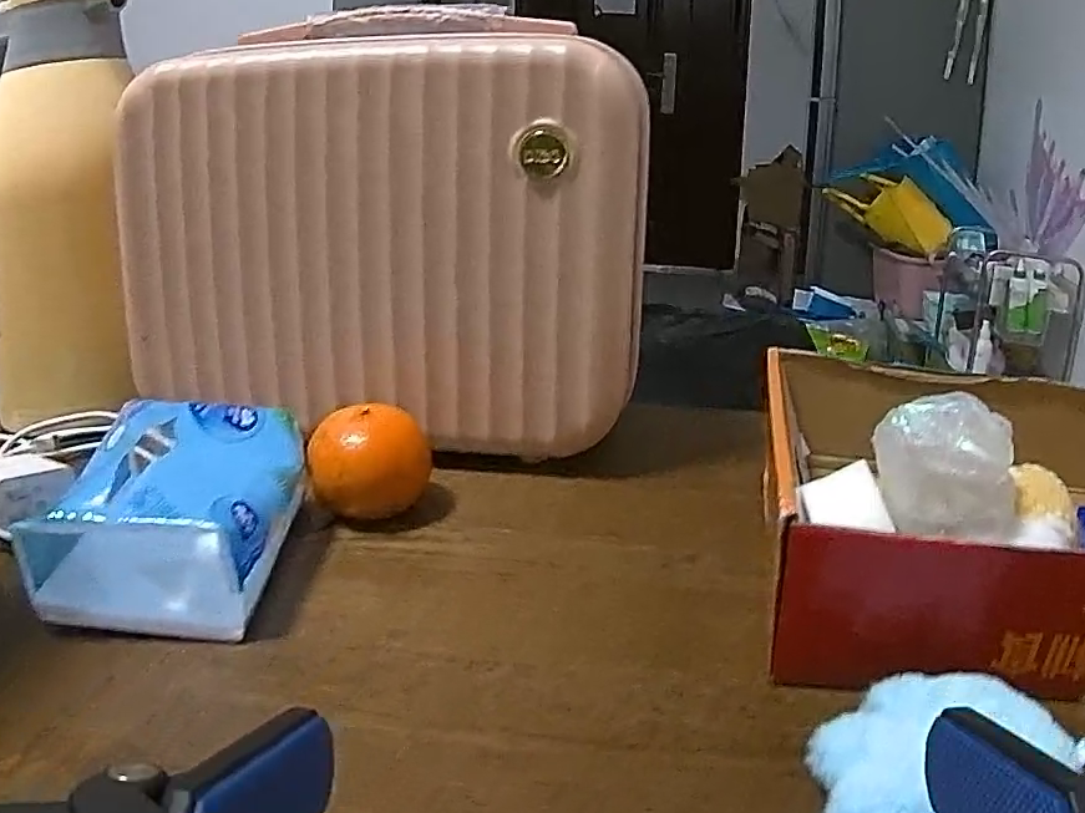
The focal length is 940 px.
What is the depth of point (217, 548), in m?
0.337
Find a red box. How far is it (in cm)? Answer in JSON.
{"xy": [1069, 625], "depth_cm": 32.3}
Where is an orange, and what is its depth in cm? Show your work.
Pixel: (370, 451)
Edge pixels: (309, 472), (430, 452)
Apparent span = √((430 - 309)² + (472 - 452)²) = 123 px
Physical span ≈ 6.1 cm
Depth = focal length · physical span / apparent span = 940 · 6.1 / 123 = 46.6 cm
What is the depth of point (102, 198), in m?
0.494
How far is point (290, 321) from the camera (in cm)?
48.6
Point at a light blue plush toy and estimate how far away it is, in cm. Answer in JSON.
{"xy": [868, 755], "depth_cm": 27.2}
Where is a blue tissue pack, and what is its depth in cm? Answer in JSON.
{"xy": [176, 518], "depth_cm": 33.3}
